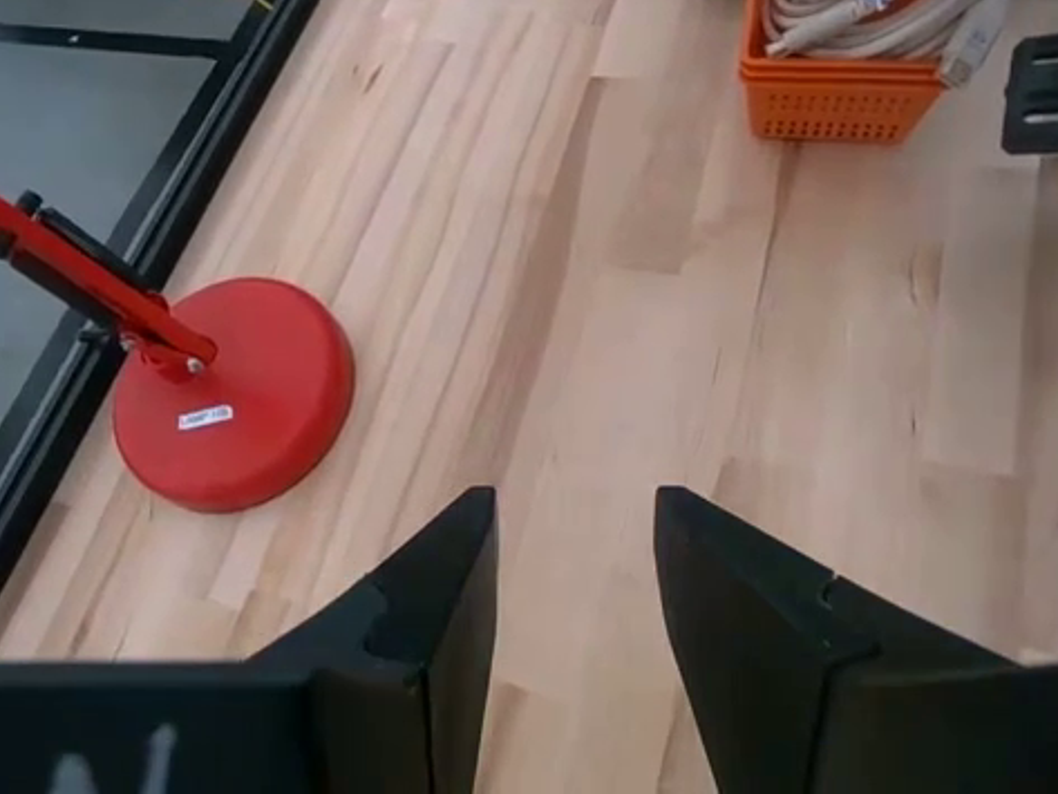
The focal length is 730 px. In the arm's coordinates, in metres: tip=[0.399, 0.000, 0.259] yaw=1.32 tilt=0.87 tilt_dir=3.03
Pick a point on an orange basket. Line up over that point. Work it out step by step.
Orange basket: at (851, 101)
Going straight down, the gripper lands at: (634, 713)
Offset right in the image ≈ 0.149 m
Offset up in the image ≈ 0.306 m
Image right, in the arm's axes = (cos(yaw), sin(yaw)) = (cos(1.32), sin(1.32)) = (0.248, 0.969)
Image up, in the arm's axes = (-sin(yaw), cos(yaw)) = (-0.969, 0.248)
Move = offset right * image right + offset up * image up = 0.149 * (0.248, 0.969) + 0.306 * (-0.969, 0.248) = (-0.260, 0.220) m
Goal = tip + move = (0.399, 0.000) + (-0.260, 0.220) = (0.139, 0.220) m
Distance to move = sqrt((-0.260)^2 + 0.220^2) = 0.341 m
Already lined up (within 0.02 m)? 0.341 >= 0.02, so no
